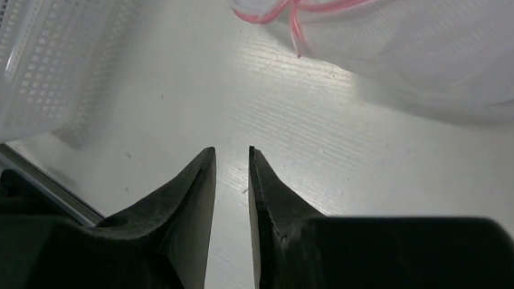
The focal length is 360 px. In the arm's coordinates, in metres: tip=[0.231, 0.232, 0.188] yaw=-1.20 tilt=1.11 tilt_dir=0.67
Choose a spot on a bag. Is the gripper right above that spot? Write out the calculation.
Bag: pixel (417, 15)
Where the gripper would land: (347, 163)
Error right in the image ≈ 0.071 m
Error up in the image ≈ 0.066 m
Image right, in the arm's axes = (cos(yaw), sin(yaw)) = (cos(-1.20), sin(-1.20)) = (0.362, -0.932)
Image up, in the arm's axes = (-sin(yaw), cos(yaw)) = (0.932, 0.362)
Move = error right × image right + error up × image up = 0.071 × (0.362, -0.932) + 0.066 × (0.932, 0.362) = (0.087, -0.042) m
New position = tip + move = (0.231, 0.232) + (0.087, -0.042) = (0.318, 0.190) m
Length of the move = √(0.087² + (-0.042)²) = 0.097 m
Lined up (within 0.02 m)? 0.097 ≥ 0.02, so no
